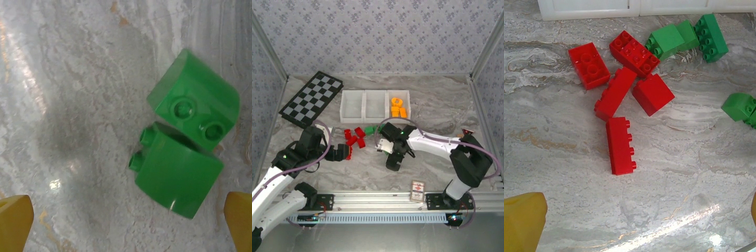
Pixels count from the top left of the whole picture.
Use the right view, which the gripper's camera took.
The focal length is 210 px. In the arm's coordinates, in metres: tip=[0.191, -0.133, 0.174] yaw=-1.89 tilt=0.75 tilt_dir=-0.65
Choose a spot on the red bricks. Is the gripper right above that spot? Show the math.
Red bricks: at (614, 93)
Going straight down, the gripper lands at: (608, 188)
Error right in the image ≈ -0.001 m
Error up in the image ≈ 0.107 m
Image right, in the arm's axes = (cos(yaw), sin(yaw)) = (cos(-1.89), sin(-1.89)) = (-0.314, -0.949)
Image up, in the arm's axes = (-sin(yaw), cos(yaw)) = (0.949, -0.314)
Move = error right * image right + error up * image up = -0.001 * (-0.314, -0.949) + 0.107 * (0.949, -0.314) = (0.102, -0.033) m
Goal = tip + move = (0.191, -0.133) + (0.102, -0.033) = (0.293, -0.166) m
Length of the move = sqrt(0.102^2 + (-0.033)^2) = 0.107 m
Lined up (within 0.02 m)? 0.107 >= 0.02, so no
